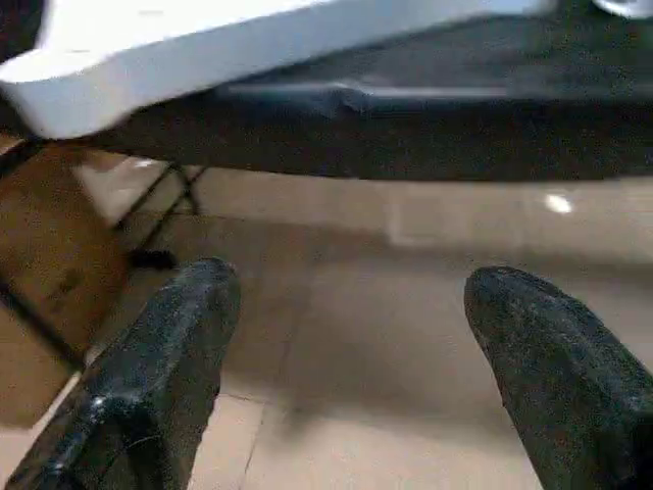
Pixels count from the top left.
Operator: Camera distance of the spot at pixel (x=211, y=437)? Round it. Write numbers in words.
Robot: Seventy centimetres
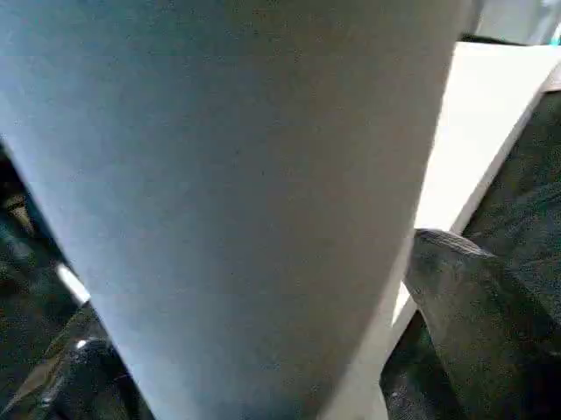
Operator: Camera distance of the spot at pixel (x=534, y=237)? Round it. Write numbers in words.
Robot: Fifteen centimetres
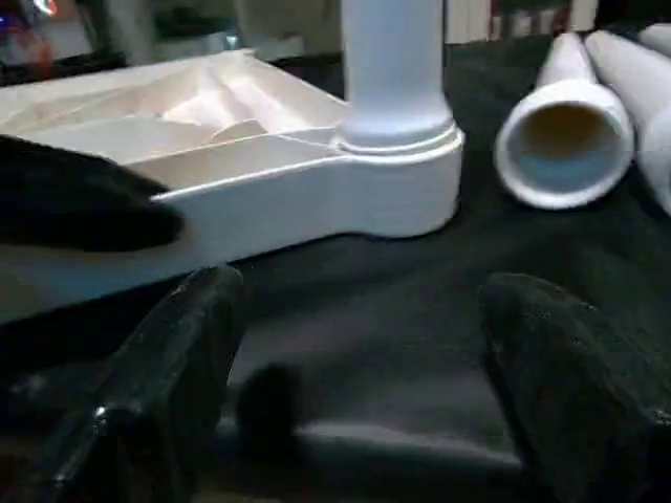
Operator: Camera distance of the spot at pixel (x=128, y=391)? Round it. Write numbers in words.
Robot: Six centimetres
